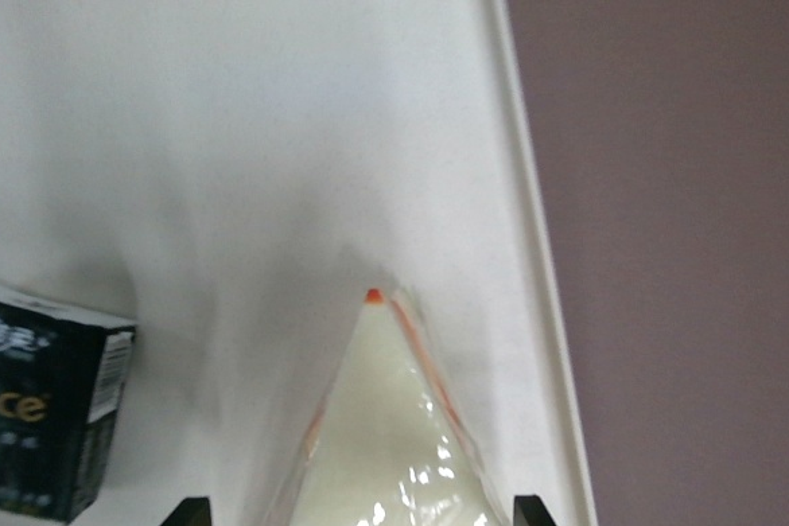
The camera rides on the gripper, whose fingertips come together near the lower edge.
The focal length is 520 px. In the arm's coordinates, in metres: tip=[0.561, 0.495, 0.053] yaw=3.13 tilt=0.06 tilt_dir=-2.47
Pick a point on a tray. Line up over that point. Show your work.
Tray: pixel (208, 171)
Spot straight below the gripper: (370, 450)
Error right in the image ~ -0.059 m
Error up in the image ~ 0.108 m
Image right, in the arm's axes = (cos(yaw), sin(yaw)) = (cos(3.13), sin(3.13)) = (-1.000, 0.012)
Image up, in the arm's axes = (-sin(yaw), cos(yaw)) = (-0.012, -1.000)
Move = error right * image right + error up * image up = -0.059 * (-1.000, 0.012) + 0.108 * (-0.012, -1.000) = (0.058, -0.109) m
Target = tip + move = (0.561, 0.495) + (0.058, -0.109) = (0.619, 0.386) m
Distance to move = sqrt(0.058**2 + (-0.109)**2) = 0.123 m
Lined up already (within 0.02 m)? 0.123 >= 0.02, so no
